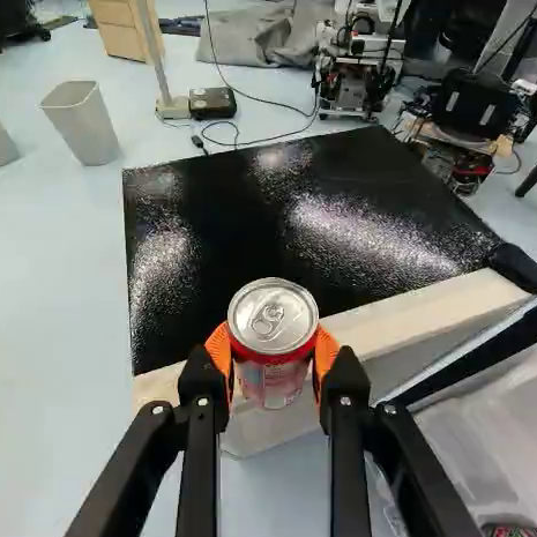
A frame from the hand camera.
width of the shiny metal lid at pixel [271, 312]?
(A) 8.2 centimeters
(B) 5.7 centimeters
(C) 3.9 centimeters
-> B
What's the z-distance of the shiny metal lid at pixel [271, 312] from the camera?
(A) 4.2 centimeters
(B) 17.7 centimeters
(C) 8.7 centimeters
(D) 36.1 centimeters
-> B
